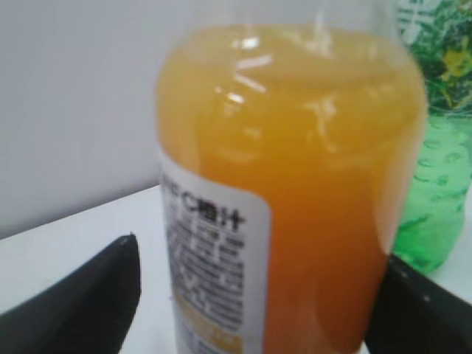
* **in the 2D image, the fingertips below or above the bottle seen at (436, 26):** below
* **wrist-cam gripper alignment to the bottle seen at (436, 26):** right by 7.1 cm, then up by 7.4 cm
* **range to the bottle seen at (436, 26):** 13.5 cm
